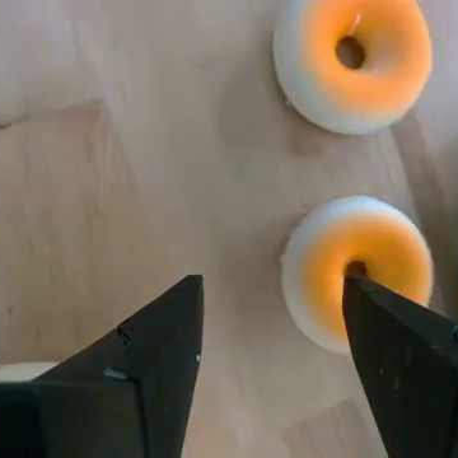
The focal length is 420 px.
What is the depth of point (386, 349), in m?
0.087
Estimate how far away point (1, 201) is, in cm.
11.4
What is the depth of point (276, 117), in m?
0.130
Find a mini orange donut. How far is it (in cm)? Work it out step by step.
Pixel: (354, 230)
Edge pixels: (288, 306), (417, 229)
Span in the image = √((417 - 288)² + (306 - 229)²) = 150 px
True span ≈ 4.5 cm
Distance = focal length × true span / span in the image = 420 × 4.5 / 150 = 12.6 cm
